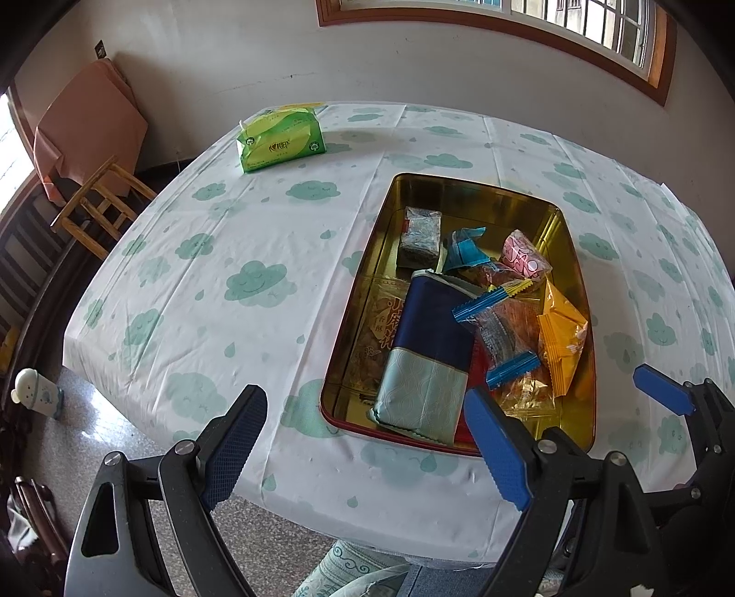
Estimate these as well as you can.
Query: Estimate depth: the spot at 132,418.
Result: The camera is 20.1cm from the spot at 132,418.
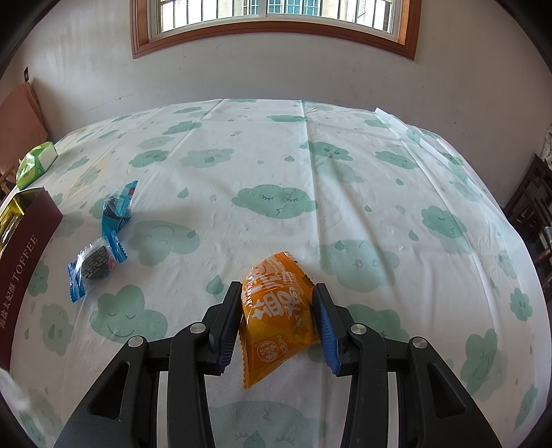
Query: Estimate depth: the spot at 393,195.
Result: The camera is 19.9cm from the spot at 393,195.
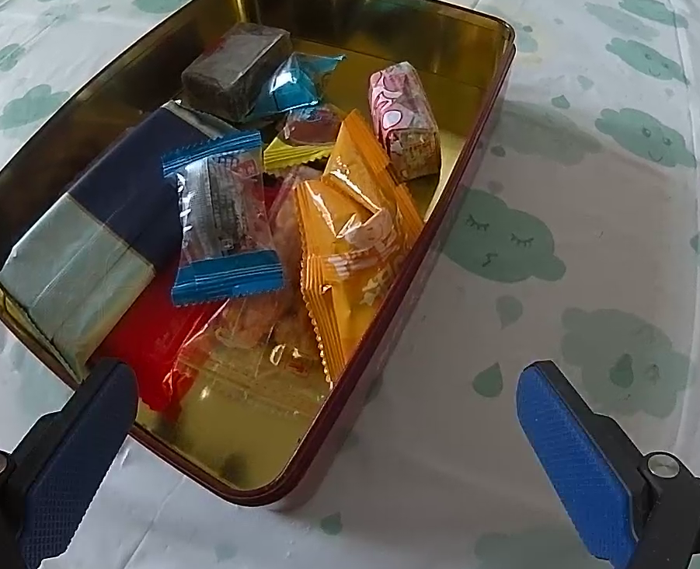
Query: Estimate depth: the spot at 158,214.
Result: The camera is 17.6cm from the spot at 158,214.
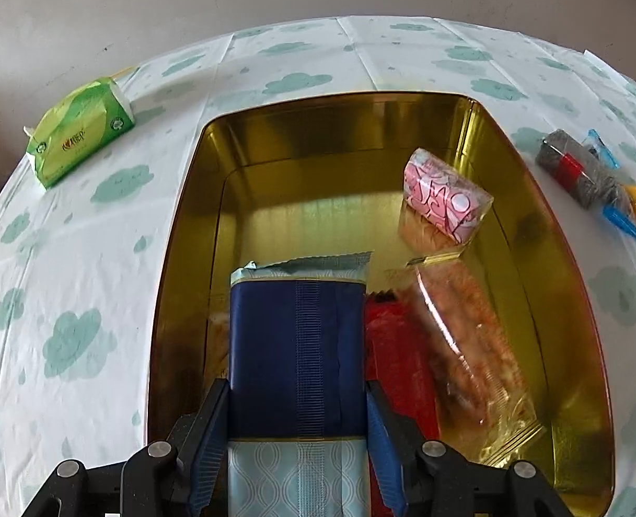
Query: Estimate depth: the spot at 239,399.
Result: The camera is 10.2cm from the spot at 239,399.
